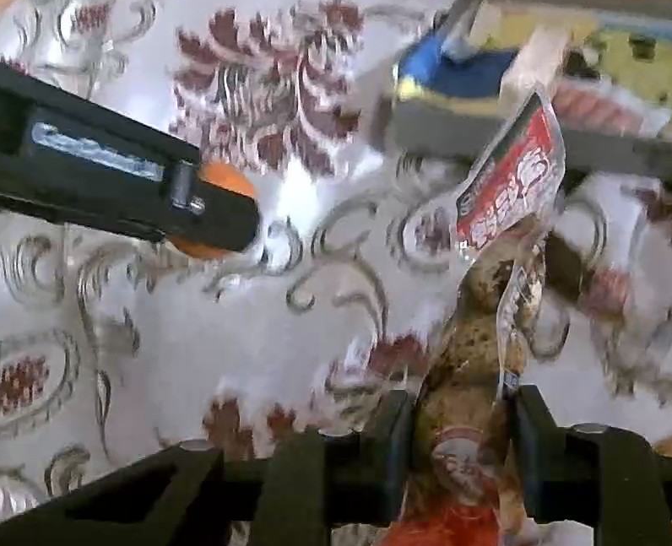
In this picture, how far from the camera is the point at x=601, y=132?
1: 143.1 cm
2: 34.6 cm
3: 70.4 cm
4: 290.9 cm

2: 34.6 cm

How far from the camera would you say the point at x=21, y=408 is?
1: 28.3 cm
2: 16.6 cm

1: 28.3 cm

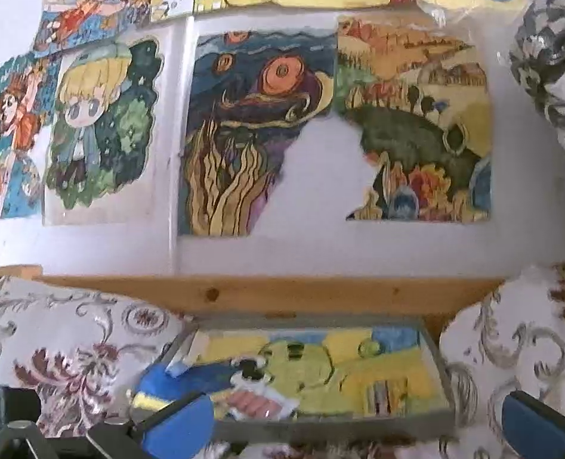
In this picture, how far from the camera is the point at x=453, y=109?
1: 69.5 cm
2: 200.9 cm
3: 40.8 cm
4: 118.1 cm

1: 69.5 cm

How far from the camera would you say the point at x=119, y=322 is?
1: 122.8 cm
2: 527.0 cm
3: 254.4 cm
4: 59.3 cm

4: 59.3 cm

